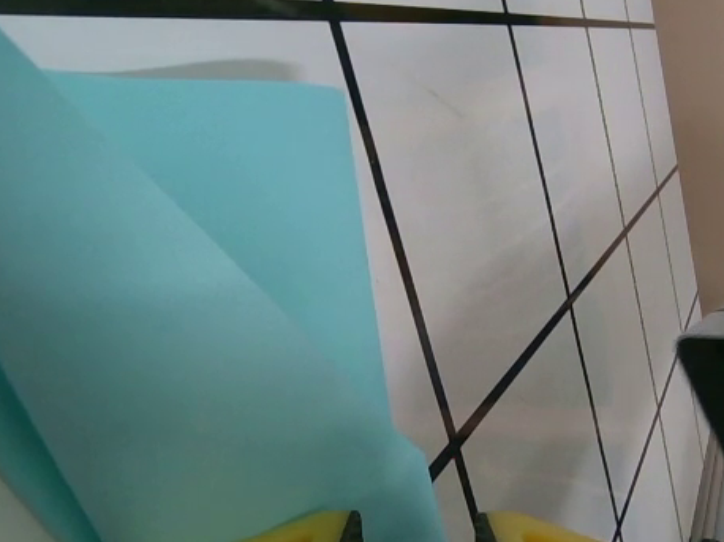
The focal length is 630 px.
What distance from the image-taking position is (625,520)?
25.4 cm

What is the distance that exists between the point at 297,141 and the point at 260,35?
19mm

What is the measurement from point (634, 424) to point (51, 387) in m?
0.273

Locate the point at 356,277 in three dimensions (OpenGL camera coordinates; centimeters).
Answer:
(-0.1, -0.1, -12.2)

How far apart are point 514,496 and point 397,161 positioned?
0.099m

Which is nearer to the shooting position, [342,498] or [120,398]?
[120,398]

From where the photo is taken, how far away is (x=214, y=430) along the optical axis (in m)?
0.084

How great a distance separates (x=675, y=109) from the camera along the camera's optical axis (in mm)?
496

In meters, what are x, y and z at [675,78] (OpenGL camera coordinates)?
(0.250, 0.154, -0.489)

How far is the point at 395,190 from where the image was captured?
14.2 centimetres

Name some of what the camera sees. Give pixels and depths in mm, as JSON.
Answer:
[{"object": "paper", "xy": [193, 324], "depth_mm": 82}]

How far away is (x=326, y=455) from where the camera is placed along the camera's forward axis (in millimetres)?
97

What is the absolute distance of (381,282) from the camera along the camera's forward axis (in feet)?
0.436

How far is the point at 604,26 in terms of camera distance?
1.049ft

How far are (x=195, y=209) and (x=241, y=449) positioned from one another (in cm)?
3.5

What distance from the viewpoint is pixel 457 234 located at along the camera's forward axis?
0.535 ft

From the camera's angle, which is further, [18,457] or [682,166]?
[682,166]
